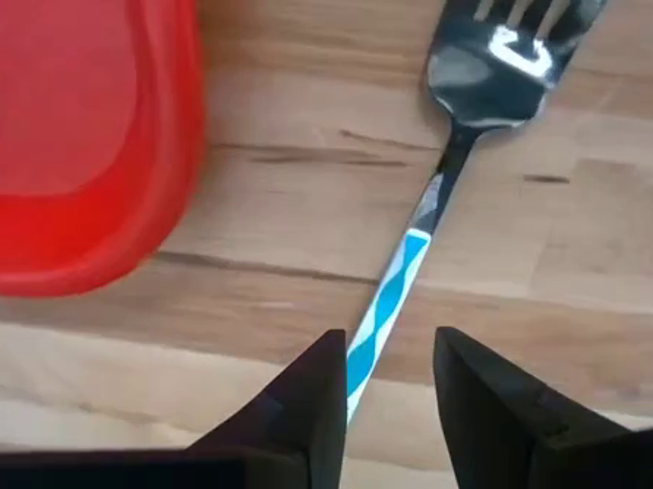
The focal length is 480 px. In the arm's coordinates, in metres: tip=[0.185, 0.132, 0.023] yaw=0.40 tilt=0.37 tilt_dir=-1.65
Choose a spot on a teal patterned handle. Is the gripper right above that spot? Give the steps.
Teal patterned handle: at (396, 286)
Spot straight below the gripper: (403, 259)
Offset right in the picture ≈ -0.002 m
Offset up in the picture ≈ -0.009 m
Picture right, in the arm's axes = (cos(yaw), sin(yaw)) = (cos(0.40), sin(0.40)) = (0.921, 0.389)
Picture up, in the arm's axes = (-sin(yaw), cos(yaw)) = (-0.389, 0.921)
Move = offset right × picture right + offset up × picture up = -0.002 × (0.921, 0.389) + (-0.009) × (-0.389, 0.921) = (0.002, -0.009) m
Target = tip + move = (0.185, 0.132) + (0.002, -0.009) = (0.187, 0.123) m
Length of the move = √(0.002² + (-0.009)²) = 0.009 m
Lined up (within 0.02 m)? 0.009 < 0.02, so yes
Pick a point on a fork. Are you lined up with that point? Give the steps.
Fork: at (505, 41)
Spot straight below the gripper: (403, 259)
Offset right in the picture ≈ 0.017 m
Offset up in the picture ≈ 0.057 m
Picture right, in the arm's axes = (cos(yaw), sin(yaw)) = (cos(0.40), sin(0.40)) = (0.921, 0.389)
Picture up, in the arm's axes = (-sin(yaw), cos(yaw)) = (-0.389, 0.921)
Move = offset right × picture right + offset up × picture up = 0.017 × (0.921, 0.389) + 0.057 × (-0.389, 0.921) = (-0.007, 0.059) m
Target = tip + move = (0.185, 0.132) + (-0.007, 0.059) = (0.178, 0.191) m
Length of the move = √((-0.007)² + 0.059²) = 0.059 m
Lined up (within 0.02 m)? 0.059 ≥ 0.02, so no
